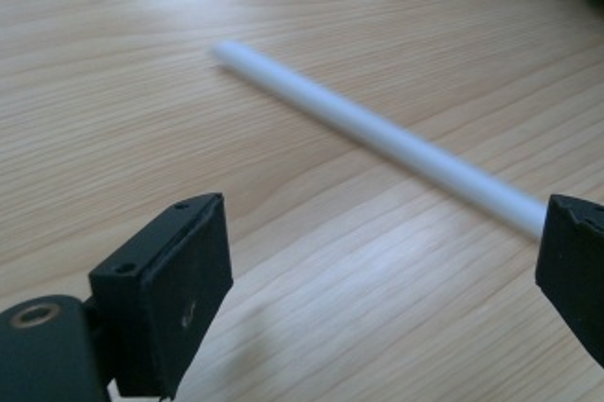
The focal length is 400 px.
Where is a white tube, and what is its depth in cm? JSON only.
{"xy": [451, 171], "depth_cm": 15.9}
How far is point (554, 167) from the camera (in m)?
0.170
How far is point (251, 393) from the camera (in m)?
0.118
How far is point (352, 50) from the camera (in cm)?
19.2
